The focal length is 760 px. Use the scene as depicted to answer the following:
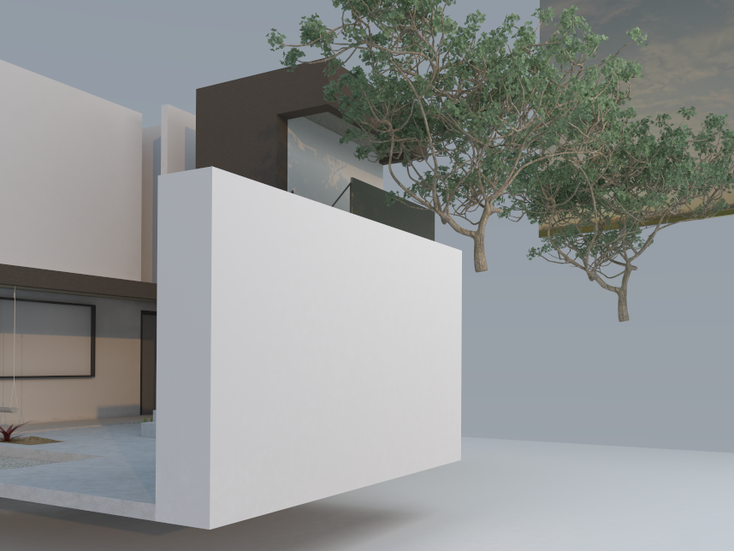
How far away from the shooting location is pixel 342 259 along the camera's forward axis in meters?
6.35

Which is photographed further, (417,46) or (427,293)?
(417,46)

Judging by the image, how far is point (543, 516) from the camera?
8.37 metres

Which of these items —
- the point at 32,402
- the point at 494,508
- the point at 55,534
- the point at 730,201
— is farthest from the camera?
the point at 730,201

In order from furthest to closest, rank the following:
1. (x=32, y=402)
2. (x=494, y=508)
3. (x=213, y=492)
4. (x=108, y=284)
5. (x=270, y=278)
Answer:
(x=32, y=402) → (x=108, y=284) → (x=494, y=508) → (x=270, y=278) → (x=213, y=492)

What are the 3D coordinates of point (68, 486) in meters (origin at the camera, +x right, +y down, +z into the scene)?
(-2.31, 1.63, 5.67)

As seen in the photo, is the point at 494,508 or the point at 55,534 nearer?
the point at 55,534

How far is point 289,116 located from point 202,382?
8539 mm

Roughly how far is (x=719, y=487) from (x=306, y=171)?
817 cm

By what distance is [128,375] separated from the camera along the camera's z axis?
14023mm

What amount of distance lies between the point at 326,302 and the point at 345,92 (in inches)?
286

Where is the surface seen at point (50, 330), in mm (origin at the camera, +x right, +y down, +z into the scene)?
(-5344, 924, 12584)

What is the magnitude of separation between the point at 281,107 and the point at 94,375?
5.67 meters

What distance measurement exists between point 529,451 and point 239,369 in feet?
35.6

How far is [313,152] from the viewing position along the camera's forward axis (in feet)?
44.4

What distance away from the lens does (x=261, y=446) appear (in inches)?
207

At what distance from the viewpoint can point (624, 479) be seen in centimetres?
1117

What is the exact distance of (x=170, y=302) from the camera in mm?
5069

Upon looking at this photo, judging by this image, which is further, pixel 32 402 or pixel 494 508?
pixel 32 402

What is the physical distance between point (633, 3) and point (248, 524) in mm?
19397

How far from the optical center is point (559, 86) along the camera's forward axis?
33.6 feet

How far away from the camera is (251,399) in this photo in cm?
519

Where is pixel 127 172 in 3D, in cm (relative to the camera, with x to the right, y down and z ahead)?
(-451, -193, 1442)
